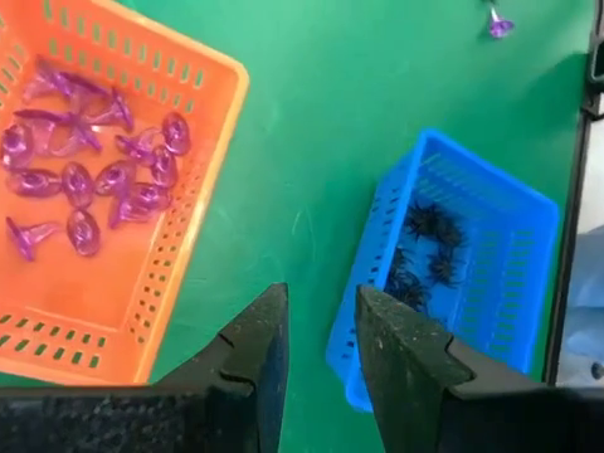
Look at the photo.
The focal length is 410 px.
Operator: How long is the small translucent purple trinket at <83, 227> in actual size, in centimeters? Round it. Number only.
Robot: 2
